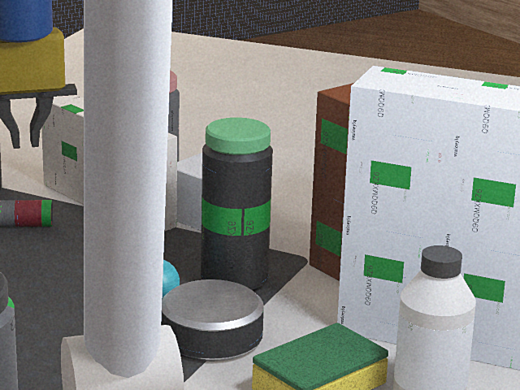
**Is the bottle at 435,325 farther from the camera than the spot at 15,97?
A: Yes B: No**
B

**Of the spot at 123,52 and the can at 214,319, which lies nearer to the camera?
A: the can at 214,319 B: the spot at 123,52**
B

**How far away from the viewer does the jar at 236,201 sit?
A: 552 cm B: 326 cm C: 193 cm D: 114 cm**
D

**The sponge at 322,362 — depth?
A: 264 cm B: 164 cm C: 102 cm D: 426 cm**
C

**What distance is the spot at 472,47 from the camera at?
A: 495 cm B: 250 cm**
A

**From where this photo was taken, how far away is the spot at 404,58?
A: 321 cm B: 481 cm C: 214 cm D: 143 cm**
B

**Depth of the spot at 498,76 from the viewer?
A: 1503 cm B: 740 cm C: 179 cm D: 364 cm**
C

